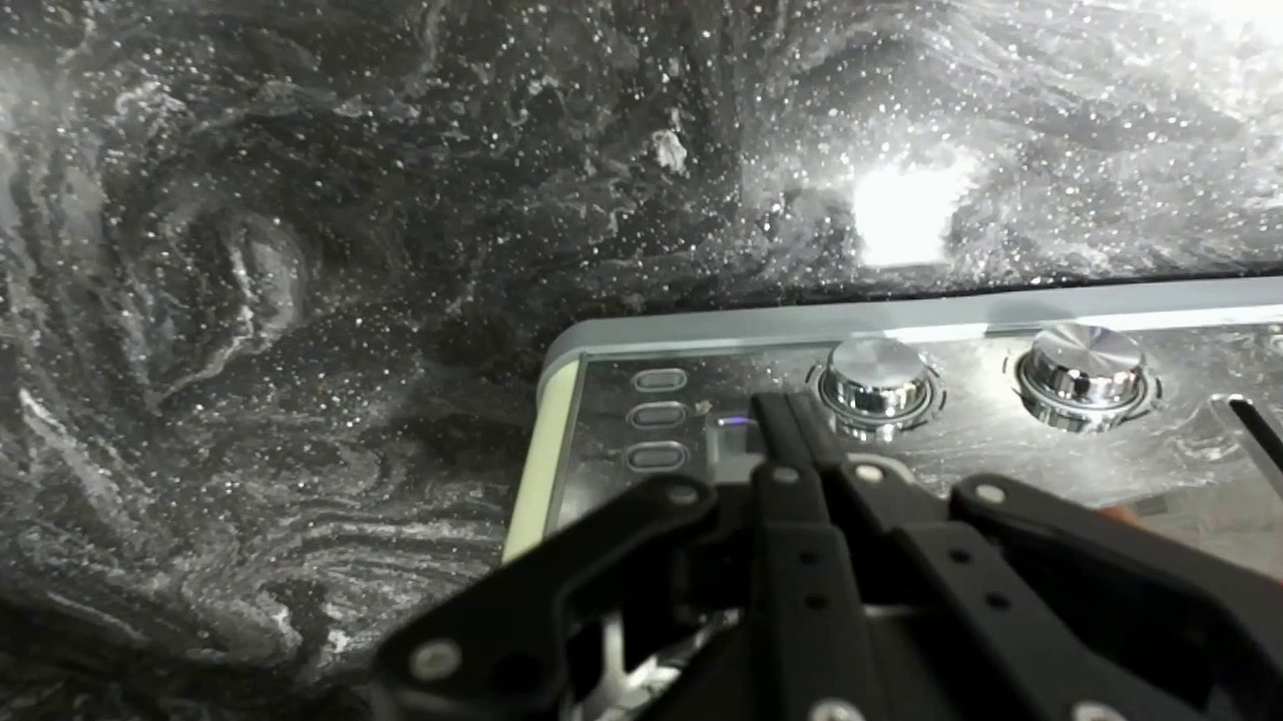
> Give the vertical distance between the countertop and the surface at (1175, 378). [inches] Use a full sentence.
The surface at (1175, 378) is 1.9 inches above the countertop.
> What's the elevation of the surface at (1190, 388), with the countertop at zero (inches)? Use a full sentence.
Relative to the countertop, the height of the surface at (1190, 388) is 2.1 inches.
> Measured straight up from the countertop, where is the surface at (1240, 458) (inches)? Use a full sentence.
Measured up from the countertop, the surface at (1240, 458) is at 3.1 inches.
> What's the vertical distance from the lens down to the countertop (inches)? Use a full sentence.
The camera is 8.9 inches above the countertop.
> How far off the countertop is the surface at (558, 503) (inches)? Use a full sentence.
The surface at (558, 503) is 3.7 inches above the countertop.
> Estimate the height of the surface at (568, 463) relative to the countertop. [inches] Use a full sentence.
Relative to the countertop, the height of the surface at (568, 463) is 3.1 inches.
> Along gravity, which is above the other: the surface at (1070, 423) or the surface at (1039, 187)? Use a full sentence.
The one that's higher is the surface at (1070, 423).
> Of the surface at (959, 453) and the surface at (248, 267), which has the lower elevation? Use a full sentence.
Of the surface at (959, 453) and the surface at (248, 267), the surface at (248, 267) is lower.
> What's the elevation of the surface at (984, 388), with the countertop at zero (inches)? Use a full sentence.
The surface at (984, 388) is 1.9 inches above the countertop.
